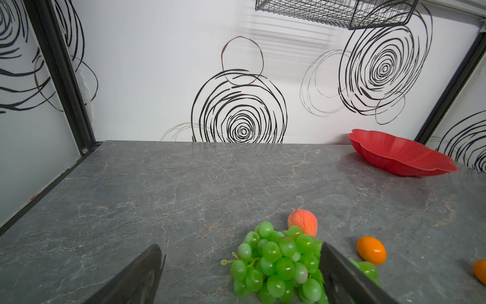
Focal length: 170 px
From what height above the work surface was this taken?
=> 21.9 cm.
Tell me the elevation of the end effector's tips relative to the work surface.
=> 13.0 cm.
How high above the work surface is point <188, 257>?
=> 0.0 cm.
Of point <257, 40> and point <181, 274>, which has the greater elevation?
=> Point <257, 40>.
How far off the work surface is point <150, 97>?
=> 9.8 cm.
